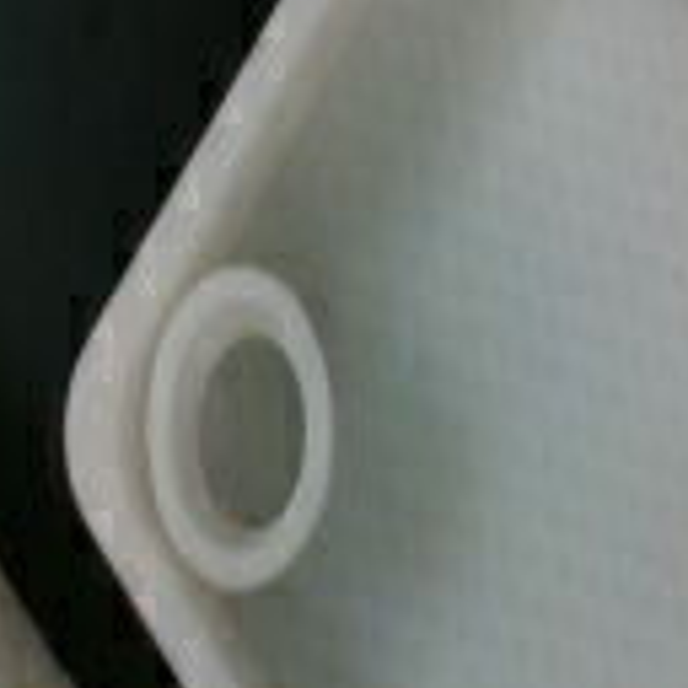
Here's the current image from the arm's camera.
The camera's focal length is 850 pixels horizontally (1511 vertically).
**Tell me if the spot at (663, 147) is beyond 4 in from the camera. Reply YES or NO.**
YES.

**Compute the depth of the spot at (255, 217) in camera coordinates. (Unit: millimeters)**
The camera is 186 mm from the spot at (255, 217).

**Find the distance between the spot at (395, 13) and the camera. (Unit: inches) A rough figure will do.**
7 in or so.

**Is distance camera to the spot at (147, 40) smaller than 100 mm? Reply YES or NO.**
NO.

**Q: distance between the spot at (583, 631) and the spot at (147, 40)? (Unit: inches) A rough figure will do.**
Roughly 5 in in a straight line.

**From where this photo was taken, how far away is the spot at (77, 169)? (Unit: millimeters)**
It's roughly 190 mm from the lens.

